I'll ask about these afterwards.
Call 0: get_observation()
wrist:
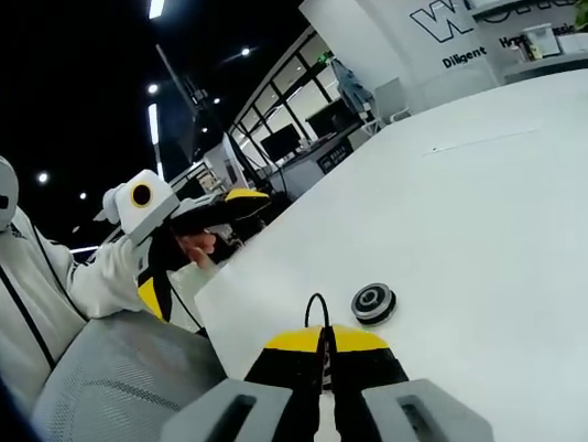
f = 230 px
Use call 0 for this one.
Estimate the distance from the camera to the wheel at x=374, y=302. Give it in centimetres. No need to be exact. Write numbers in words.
Nineteen centimetres

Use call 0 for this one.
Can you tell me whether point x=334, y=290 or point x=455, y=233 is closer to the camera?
Point x=455, y=233

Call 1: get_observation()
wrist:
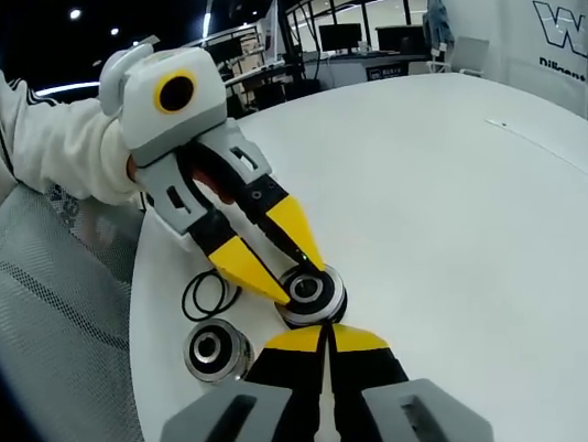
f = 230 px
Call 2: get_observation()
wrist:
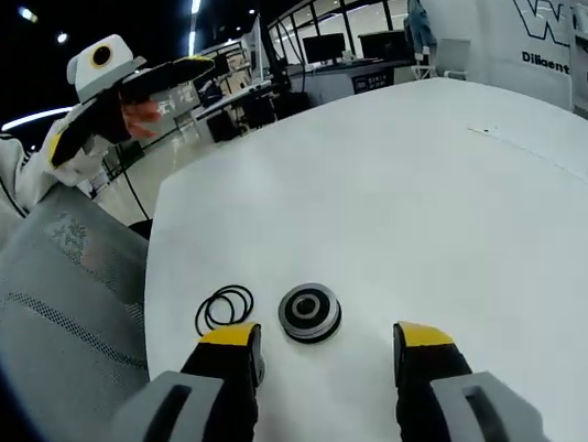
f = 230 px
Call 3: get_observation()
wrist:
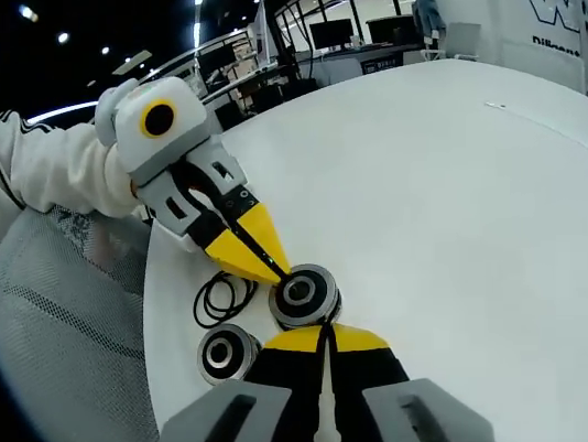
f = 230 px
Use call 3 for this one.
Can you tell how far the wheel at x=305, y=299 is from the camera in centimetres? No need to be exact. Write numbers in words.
Twelve centimetres

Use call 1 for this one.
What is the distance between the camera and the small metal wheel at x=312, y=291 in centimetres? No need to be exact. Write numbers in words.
Thirteen centimetres

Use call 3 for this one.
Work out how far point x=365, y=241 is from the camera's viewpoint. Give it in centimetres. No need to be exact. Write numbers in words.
Sixteen centimetres

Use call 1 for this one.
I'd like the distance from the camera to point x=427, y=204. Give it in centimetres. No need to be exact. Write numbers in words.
Seventeen centimetres

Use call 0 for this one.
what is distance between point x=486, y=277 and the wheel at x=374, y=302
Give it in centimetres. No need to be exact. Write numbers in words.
Eleven centimetres

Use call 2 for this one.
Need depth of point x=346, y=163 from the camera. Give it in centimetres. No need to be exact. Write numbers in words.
Thirty-two centimetres

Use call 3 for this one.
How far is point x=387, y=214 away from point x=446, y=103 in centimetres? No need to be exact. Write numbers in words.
Thirty centimetres

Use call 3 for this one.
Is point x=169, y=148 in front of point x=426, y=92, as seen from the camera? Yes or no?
Yes

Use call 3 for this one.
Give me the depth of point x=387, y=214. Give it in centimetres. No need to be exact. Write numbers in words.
Seventeen centimetres

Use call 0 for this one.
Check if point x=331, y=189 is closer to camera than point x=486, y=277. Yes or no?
No

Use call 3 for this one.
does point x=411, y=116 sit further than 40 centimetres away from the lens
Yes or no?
No

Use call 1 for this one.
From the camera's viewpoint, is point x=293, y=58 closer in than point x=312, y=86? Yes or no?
Yes

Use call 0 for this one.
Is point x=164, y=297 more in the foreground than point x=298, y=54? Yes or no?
Yes

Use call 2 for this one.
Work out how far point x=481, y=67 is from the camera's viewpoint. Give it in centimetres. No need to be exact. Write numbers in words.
One hundred twenty-one centimetres

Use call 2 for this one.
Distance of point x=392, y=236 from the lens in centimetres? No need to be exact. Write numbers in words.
Nineteen centimetres

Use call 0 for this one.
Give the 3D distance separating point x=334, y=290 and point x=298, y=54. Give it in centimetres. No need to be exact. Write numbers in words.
Four hundred nine centimetres

